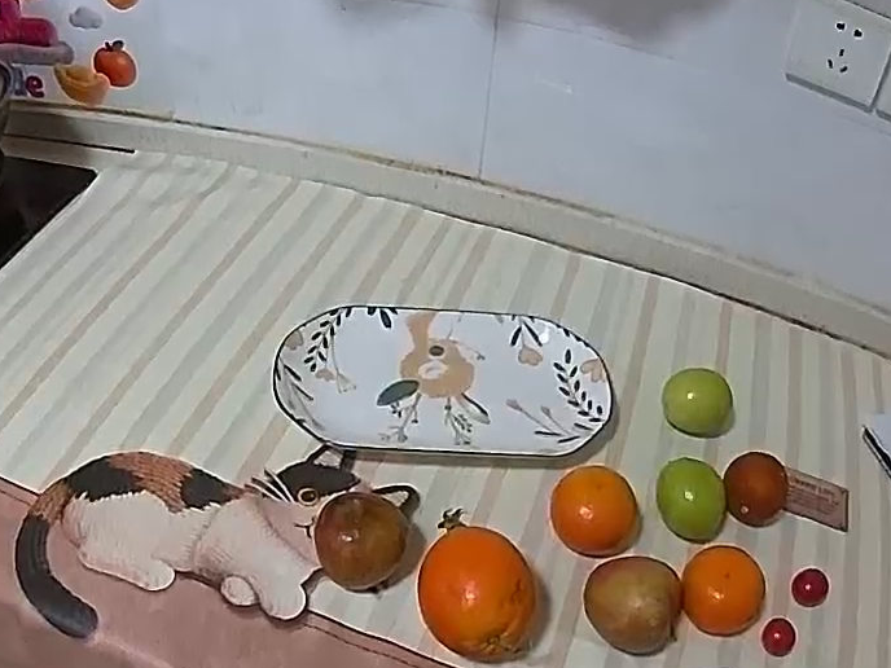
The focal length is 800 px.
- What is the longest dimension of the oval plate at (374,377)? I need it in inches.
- 11.1 inches.
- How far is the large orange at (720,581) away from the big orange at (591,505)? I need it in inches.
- 4.3 inches.
